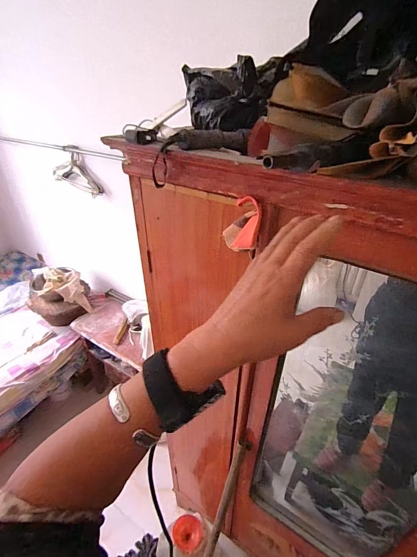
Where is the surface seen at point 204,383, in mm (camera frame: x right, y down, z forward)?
(-3, 88, 246)

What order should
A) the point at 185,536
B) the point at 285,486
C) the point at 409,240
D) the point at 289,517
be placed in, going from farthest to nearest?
the point at 285,486 > the point at 185,536 > the point at 289,517 > the point at 409,240

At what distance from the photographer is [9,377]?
1709 mm

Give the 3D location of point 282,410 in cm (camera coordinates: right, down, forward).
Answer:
(46.7, 84.0, 184.1)

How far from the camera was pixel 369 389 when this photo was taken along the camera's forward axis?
1.310 meters

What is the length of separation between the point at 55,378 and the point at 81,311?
44.8 cm

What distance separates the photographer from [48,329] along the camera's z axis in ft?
6.502

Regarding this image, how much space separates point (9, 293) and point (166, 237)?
204.6 cm

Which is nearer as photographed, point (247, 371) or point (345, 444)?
point (247, 371)

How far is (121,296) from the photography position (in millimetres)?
2261

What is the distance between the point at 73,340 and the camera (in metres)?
1.939

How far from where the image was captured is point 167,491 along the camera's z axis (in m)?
1.668

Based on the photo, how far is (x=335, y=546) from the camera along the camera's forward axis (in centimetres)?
97.3

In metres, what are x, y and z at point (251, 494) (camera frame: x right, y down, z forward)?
(0.159, 0.804, 1.066)

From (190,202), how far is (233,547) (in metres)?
1.714

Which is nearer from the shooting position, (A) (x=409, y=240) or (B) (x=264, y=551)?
(A) (x=409, y=240)

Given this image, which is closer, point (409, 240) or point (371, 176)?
point (371, 176)

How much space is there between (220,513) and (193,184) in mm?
1066

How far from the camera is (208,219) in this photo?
61.1 centimetres

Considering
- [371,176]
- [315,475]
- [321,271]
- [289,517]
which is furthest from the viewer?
[321,271]

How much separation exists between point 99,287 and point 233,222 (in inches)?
81.85

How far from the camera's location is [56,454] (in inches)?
9.93

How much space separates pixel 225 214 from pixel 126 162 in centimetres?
26.2
